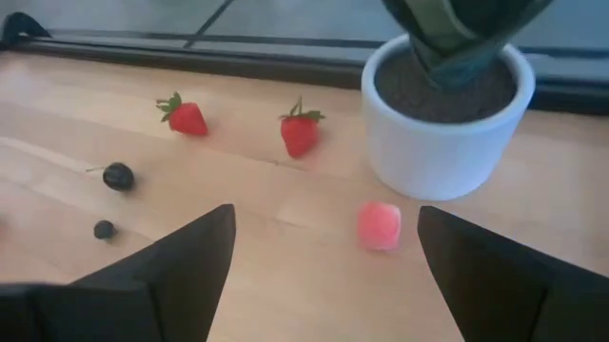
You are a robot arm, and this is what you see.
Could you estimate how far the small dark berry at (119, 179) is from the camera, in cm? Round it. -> about 28 centimeters
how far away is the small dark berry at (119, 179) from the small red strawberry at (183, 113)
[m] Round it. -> about 0.08 meters
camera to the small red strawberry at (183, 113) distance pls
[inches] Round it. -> about 12 inches
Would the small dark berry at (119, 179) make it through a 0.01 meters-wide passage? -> no
